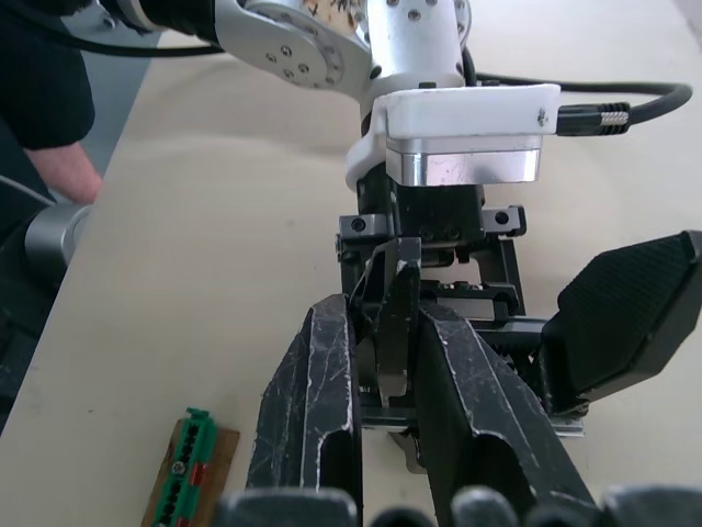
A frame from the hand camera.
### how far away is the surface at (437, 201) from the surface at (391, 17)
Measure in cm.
8.4cm

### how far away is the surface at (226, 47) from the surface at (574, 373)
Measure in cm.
20.6cm

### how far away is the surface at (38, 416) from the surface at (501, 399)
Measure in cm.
19.8cm

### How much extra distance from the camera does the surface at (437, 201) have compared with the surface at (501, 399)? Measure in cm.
8.5cm

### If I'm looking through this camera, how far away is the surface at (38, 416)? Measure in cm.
18.0cm

